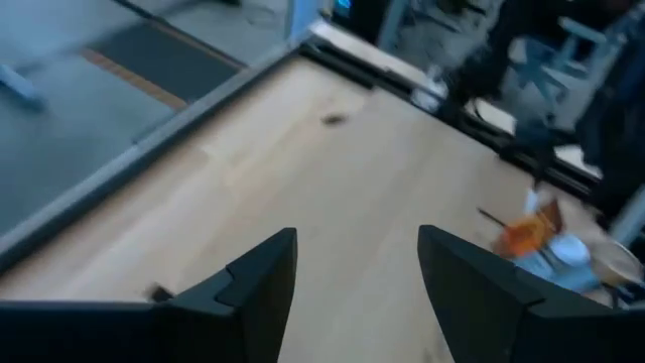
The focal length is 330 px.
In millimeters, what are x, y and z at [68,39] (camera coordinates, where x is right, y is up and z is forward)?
(-1403, 790, 1766)

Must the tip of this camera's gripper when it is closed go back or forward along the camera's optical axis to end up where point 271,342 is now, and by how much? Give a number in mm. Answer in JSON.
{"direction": "back", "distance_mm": 32}

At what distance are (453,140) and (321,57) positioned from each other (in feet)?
1.38

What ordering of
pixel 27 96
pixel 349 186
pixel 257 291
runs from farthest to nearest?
pixel 27 96 → pixel 349 186 → pixel 257 291

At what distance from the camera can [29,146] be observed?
134.0 centimetres

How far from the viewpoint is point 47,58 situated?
5.425 ft

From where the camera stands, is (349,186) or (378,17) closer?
(349,186)

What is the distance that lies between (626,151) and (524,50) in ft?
6.42

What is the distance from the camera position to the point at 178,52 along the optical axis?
1.89 m

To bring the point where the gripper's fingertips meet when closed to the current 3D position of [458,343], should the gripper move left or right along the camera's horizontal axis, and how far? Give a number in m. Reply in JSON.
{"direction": "right", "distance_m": 0.023}

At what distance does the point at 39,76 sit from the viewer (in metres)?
1.57

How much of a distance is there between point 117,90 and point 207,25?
80.2cm

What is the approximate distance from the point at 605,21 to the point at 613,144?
5.949ft

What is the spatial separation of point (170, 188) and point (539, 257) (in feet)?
1.77

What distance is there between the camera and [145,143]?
0.51 metres

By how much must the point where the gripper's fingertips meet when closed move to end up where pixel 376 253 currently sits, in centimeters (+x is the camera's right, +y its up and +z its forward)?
(4.0, -4.8, 20.8)

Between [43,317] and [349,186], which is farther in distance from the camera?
[349,186]

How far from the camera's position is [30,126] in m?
1.40

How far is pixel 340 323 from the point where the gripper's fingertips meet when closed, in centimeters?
18.9

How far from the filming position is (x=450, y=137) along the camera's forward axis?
17.74 inches

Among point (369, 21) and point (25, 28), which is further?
point (369, 21)

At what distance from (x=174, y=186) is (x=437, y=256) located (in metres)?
0.47

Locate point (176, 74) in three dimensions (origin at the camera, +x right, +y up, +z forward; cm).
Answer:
(-80.7, 60.2, 177.6)

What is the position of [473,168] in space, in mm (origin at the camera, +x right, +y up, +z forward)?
(193, 20, 422)

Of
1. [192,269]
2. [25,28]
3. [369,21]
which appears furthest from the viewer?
[369,21]

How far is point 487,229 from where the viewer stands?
560mm

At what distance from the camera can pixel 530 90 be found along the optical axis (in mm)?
2272
